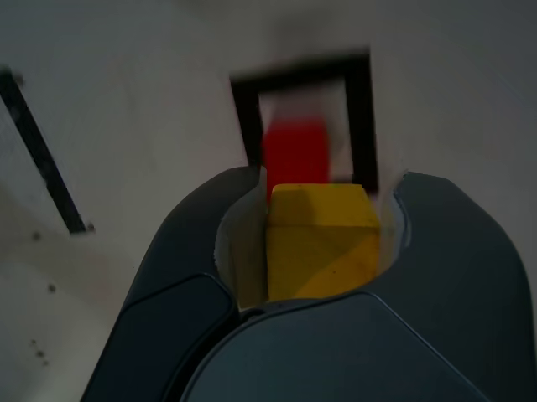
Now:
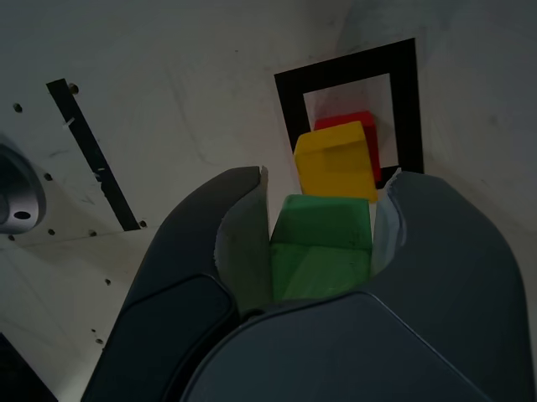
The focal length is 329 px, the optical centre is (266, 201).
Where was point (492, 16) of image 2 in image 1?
[442, 35]
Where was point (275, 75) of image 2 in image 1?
[231, 81]
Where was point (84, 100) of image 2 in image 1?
[30, 93]
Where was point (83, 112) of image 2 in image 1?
[29, 106]
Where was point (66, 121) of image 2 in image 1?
[11, 116]
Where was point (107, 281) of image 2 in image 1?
[51, 288]
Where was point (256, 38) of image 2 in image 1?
[211, 39]
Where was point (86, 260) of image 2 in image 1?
[29, 264]
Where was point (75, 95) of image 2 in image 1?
[20, 85]
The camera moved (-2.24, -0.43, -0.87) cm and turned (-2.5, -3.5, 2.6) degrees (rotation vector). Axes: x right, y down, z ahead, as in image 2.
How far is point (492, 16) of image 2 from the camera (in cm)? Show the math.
Same point in image 1: (442, 35)
Lens distortion: small
With the camera's turn undone = (442, 35) rotated by (2.5, 3.5, -2.6) degrees = (465, 1)
Disparity in x = 465 - 492 = -27 px
Pixels from centre = 465 - 266 = 199 px
Depth = (focal length * move right - pixels from centre * move ahead) / disparity = (329 * (-2.24) - 199 * (-0.87)) / (-27) = (-736.96 - (-173.13)) / (-27) = -563.83 / (-27) = 20.9 cm
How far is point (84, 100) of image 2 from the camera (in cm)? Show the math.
Same point in image 1: (30, 93)
Lens distortion: small
With the camera's turn undone = (30, 93) rotated by (2.5, 3.5, -2.6) degrees = (51, 92)
Disparity in x = 51 - 84 = -33 px
Pixels from centre = 51 - 266 = -215 px
Depth = (focal length * move right - pixels from centre * move ahead) / disparity = (329 * (-2.24) - (-215) * (-0.87)) / (-33) = (-736.96 - 187.05) / (-33) = -924.01 / (-33) = 28.0 cm
